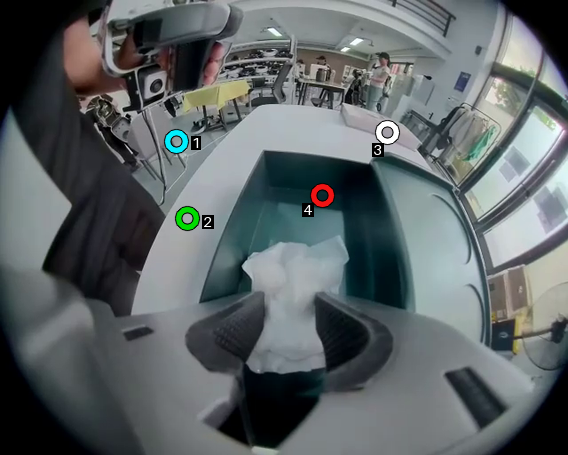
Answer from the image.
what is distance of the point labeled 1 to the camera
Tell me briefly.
Close to 167.0 cm.
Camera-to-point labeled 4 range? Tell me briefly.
Looks like 18.1 cm.
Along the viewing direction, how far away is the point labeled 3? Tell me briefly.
Depth: 31.2 cm.
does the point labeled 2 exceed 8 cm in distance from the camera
yes
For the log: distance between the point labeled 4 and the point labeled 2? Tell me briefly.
About 19.0 cm apart.
